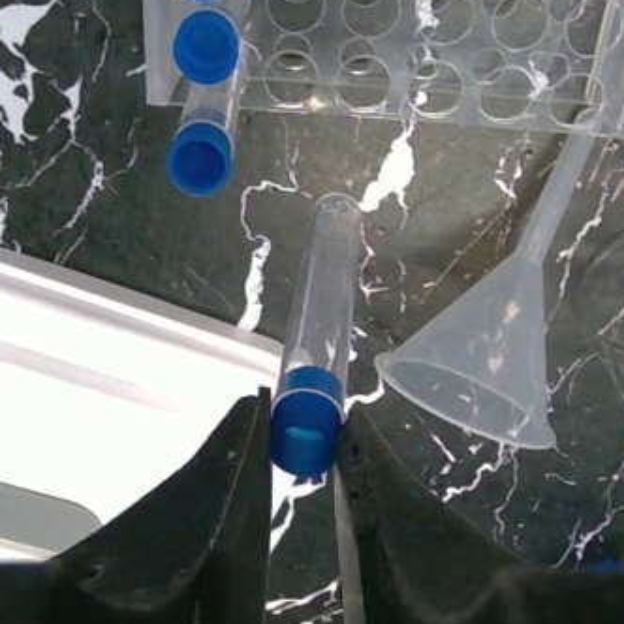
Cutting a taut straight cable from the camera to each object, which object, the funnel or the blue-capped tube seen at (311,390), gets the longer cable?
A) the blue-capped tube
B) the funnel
B)
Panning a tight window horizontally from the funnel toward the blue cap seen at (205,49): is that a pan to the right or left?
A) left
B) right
A)
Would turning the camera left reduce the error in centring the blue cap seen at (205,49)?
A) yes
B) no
A)
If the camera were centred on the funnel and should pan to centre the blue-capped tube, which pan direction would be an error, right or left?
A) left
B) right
B)
